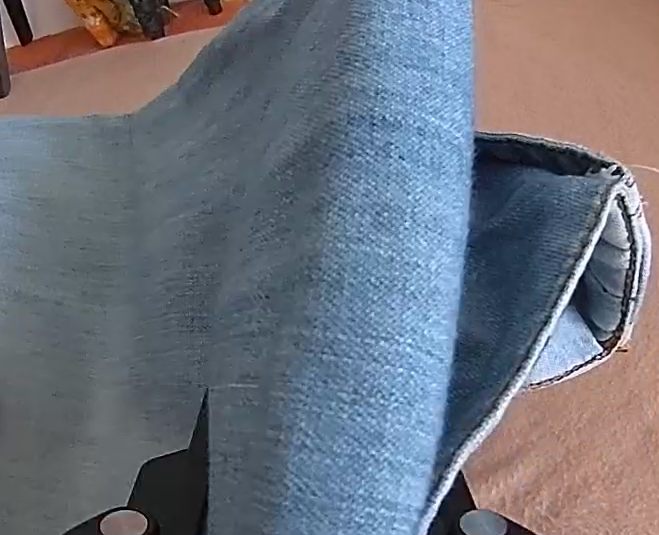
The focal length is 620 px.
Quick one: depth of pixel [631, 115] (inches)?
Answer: 13.3 in
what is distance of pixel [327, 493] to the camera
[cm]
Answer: 7.3 cm
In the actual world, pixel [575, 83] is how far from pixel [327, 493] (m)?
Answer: 0.362 m
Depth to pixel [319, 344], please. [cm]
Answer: 8.0 cm
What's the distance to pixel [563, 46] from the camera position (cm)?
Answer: 39.4 cm
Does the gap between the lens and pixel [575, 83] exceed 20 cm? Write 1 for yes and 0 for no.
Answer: 1
